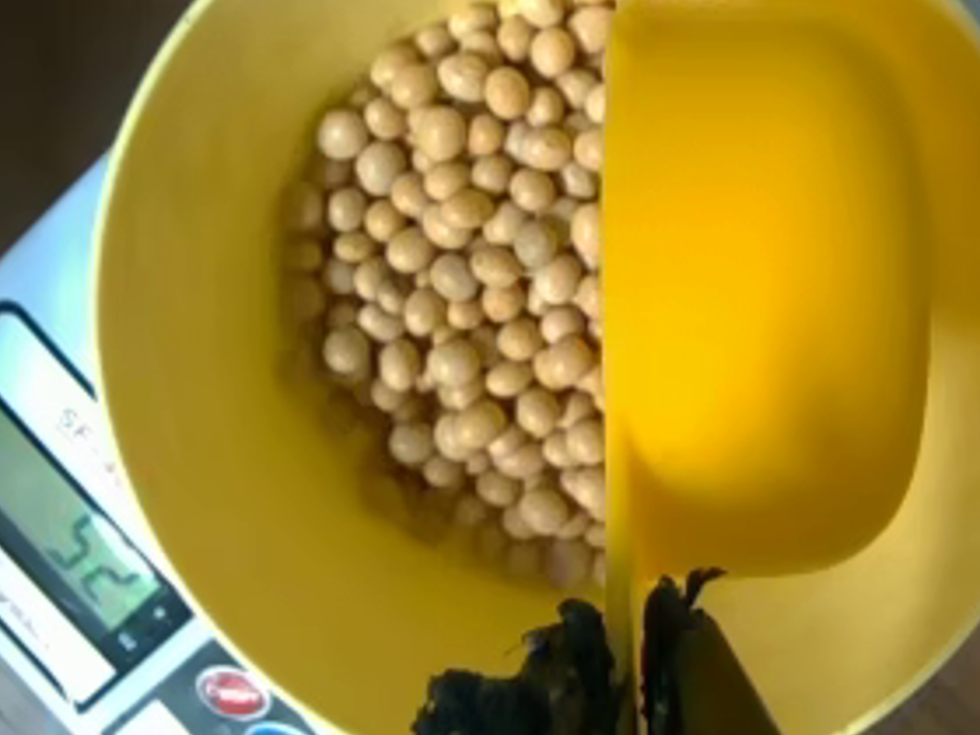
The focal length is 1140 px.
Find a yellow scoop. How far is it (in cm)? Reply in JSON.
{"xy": [764, 204], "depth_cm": 10.5}
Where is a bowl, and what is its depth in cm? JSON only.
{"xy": [337, 600], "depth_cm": 15.9}
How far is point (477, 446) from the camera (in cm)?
16.9
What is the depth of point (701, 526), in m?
0.10
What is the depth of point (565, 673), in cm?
8.7
